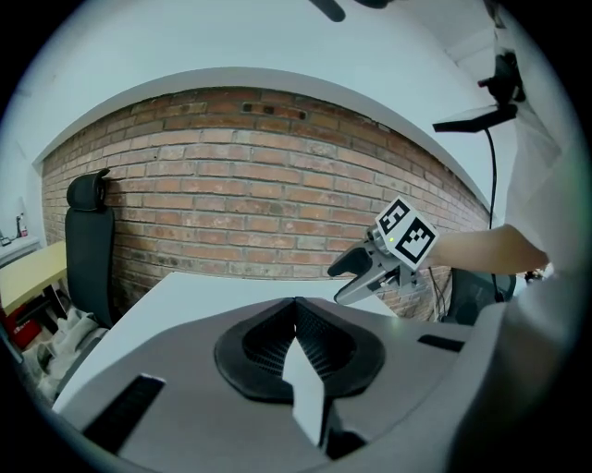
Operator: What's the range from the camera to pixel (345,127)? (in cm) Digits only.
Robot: 44.9
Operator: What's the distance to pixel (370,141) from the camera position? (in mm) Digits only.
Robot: 477
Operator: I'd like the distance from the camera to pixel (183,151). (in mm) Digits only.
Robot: 374
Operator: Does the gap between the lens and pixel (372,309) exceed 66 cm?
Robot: No.
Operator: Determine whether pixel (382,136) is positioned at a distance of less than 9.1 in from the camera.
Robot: No.
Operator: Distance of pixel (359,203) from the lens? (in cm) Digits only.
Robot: 53.2
